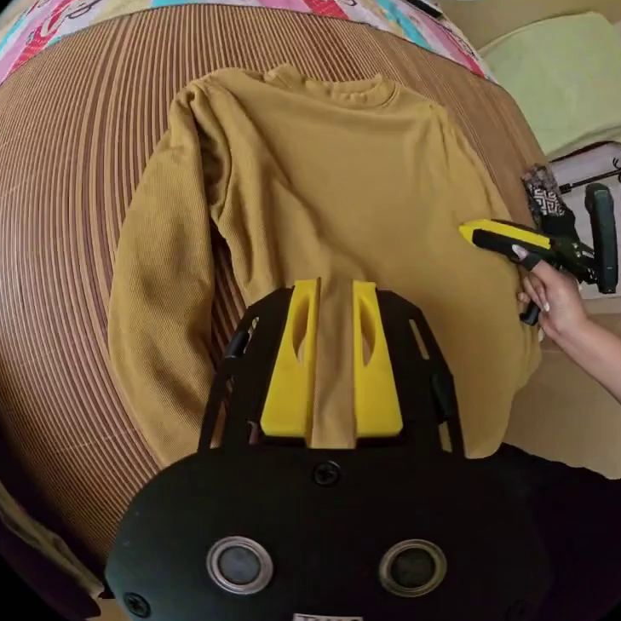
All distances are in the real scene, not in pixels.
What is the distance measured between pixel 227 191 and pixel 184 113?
5.17 inches

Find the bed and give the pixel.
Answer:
[37,210]

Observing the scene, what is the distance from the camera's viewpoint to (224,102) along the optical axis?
0.227 meters

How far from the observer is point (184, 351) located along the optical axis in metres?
0.225

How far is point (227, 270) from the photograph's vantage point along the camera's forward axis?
260 mm

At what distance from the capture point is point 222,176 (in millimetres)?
240

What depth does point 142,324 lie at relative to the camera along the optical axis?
20.5cm

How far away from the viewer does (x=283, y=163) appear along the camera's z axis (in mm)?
268

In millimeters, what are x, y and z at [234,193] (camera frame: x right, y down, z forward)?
(-87, -126, 238)

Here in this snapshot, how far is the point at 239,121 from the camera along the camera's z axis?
23.3 centimetres

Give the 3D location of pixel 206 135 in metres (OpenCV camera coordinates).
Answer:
(-0.136, -0.209, 0.231)

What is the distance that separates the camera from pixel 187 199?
0.705 feet
